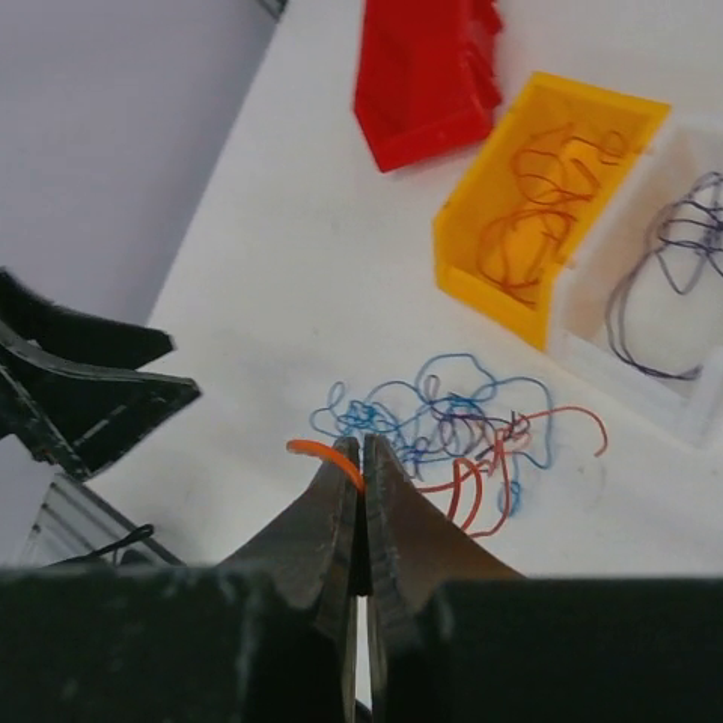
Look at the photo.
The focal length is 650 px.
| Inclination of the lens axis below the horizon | 49° |
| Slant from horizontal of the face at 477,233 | 85° |
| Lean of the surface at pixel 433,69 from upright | 89° |
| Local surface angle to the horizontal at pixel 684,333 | 3° |
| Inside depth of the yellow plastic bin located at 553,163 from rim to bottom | 3.0in |
